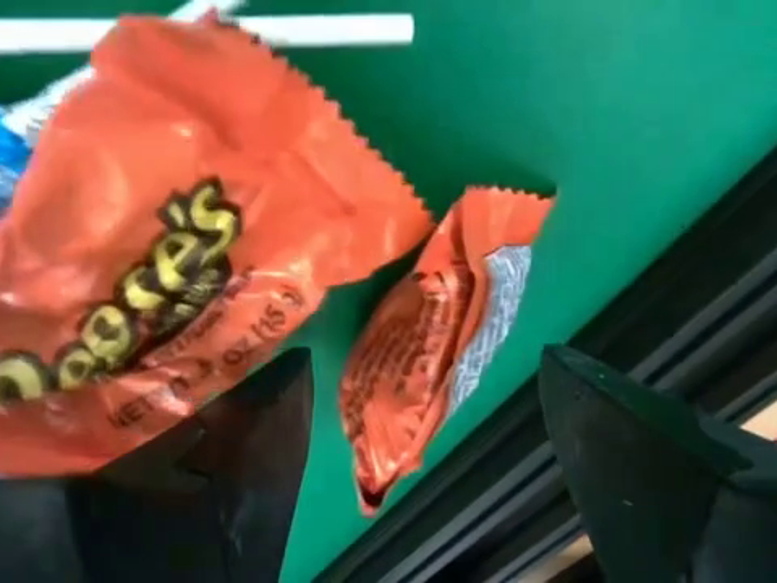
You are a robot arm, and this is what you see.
- The green tray at pixel [622, 99] is the destination. Which way should the orange candy wrapper at pixel [437, 326] be pushed: left or right?
A. left
B. right
- B. right
- in the picture, is the green tray at pixel [622, 99] down or up relative to the orange candy wrapper at pixel [437, 326]?
A. up
B. down
- A. up
- Based on the photo, is the orange candy wrapper at pixel [437, 326] too wide to grip with fingers that open to 1 centimetre?
A. Yes
B. No
- A. Yes
